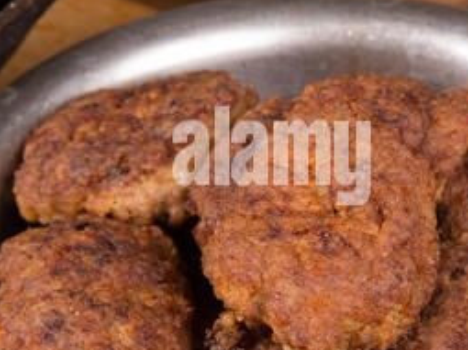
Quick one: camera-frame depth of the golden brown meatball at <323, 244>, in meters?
approximately 0.562 m

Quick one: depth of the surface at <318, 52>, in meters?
approximately 0.699 m

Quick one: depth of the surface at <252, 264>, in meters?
approximately 0.562 m

